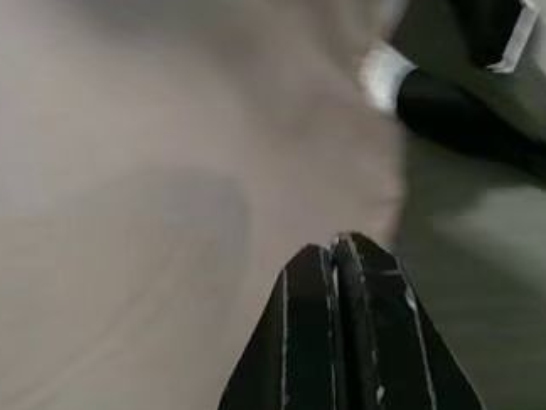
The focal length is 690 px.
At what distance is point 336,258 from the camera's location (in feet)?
0.316

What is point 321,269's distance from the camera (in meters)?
0.095

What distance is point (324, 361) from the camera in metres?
0.074

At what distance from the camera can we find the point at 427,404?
6.9 cm

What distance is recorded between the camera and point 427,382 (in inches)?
2.77

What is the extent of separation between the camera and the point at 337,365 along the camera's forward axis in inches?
2.90
